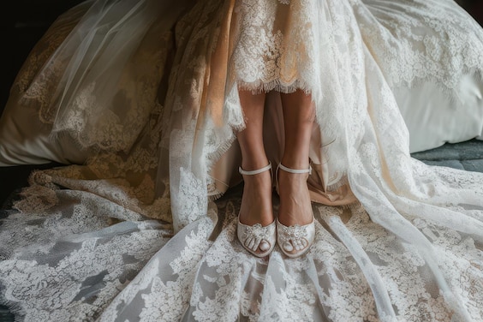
The white high heel sandal near (257,231): how wide (meters)?
Answer:
0.1 m
For this image, determine the depth of the white high heel sandal near (257,231).
A: 3.2 m B: 1.9 m
Answer:
B
Can the hand, opened 0.02 m, get around the ankle strap near (295,169)?
A: No B: Yes
Answer:
B
